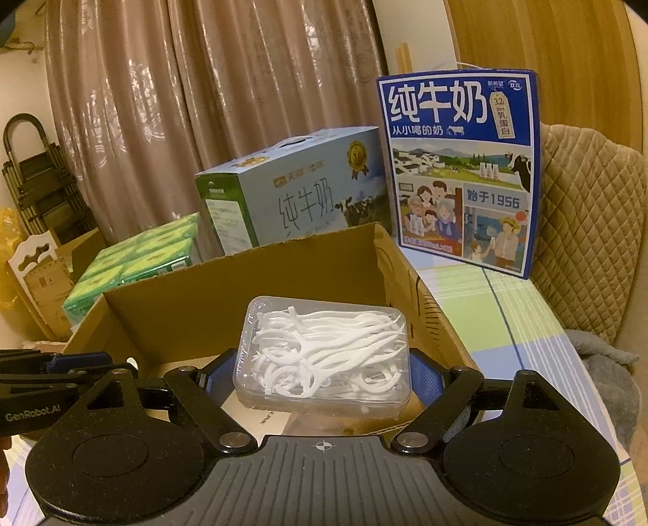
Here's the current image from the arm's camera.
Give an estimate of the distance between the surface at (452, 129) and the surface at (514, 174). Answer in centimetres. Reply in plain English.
Straight-line distance, the surface at (452, 129) to the surface at (514, 174): 9.9 centimetres.
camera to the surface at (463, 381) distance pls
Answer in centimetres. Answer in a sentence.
The depth of the surface at (463, 381) is 8.1 centimetres.
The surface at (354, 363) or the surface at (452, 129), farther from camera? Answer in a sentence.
Measured from the camera, the farther of the surface at (354, 363) and the surface at (452, 129) is the surface at (452, 129).
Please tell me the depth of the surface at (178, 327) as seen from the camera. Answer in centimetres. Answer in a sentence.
The surface at (178, 327) is at a depth of 33.3 centimetres.
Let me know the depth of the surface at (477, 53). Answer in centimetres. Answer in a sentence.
The surface at (477, 53) lies at roughly 33.7 centimetres from the camera.
